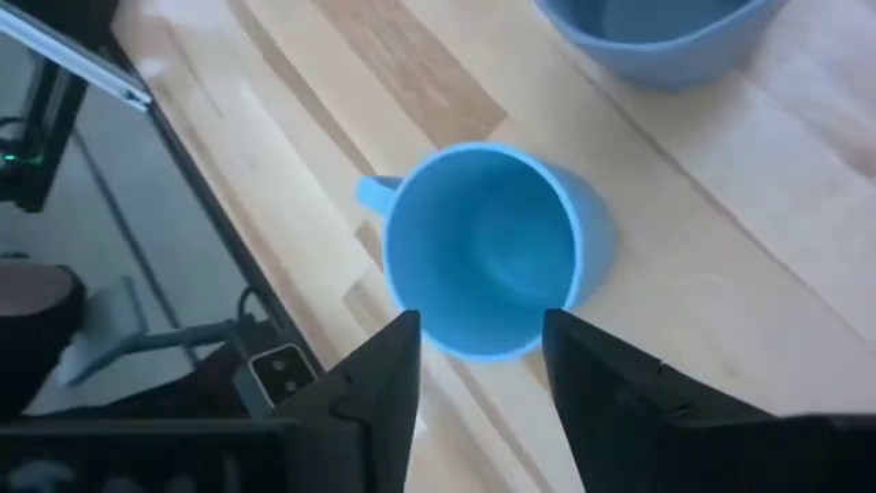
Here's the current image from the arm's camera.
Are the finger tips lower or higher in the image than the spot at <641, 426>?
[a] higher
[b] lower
a
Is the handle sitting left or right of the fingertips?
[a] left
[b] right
a
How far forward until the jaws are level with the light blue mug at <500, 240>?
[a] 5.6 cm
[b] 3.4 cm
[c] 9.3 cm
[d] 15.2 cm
d
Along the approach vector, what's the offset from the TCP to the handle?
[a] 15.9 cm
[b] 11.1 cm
b
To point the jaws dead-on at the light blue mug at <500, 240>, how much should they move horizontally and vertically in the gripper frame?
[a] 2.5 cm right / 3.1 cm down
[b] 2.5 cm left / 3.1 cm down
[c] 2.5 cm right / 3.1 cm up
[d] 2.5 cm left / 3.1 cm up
a
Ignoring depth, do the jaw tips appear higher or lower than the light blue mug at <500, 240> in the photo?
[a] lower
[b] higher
a
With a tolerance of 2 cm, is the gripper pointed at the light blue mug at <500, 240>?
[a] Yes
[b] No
b
